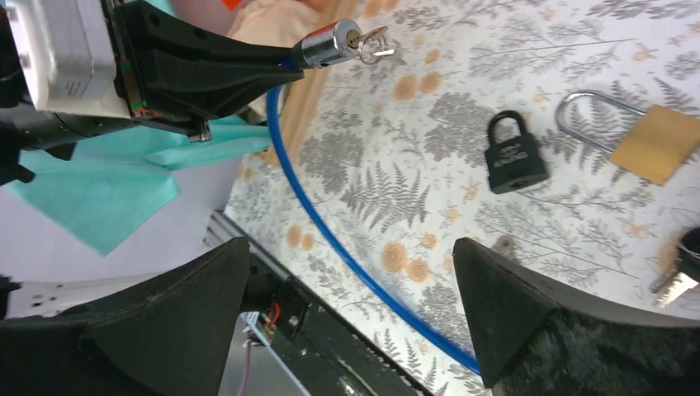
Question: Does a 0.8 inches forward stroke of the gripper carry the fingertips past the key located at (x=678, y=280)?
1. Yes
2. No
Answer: 2

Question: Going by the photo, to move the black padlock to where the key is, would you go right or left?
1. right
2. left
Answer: 1

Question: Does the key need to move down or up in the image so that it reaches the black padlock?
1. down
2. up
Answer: 2

